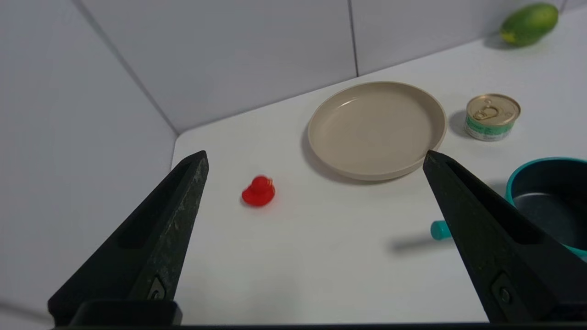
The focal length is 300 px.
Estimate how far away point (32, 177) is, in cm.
30.5
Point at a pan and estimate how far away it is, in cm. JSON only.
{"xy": [551, 192], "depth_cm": 34.9}
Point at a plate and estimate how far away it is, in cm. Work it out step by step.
Position in the image: (376, 128)
Edge pixels: (307, 131), (445, 131)
Apparent size = 445 - 307 = 138 px
Real size ~ 20.6 cm
Distance = focal length * real size / apparent size = 300 * 20.6 / 138 = 44.8 cm
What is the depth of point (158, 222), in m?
0.08
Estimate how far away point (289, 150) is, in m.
0.51
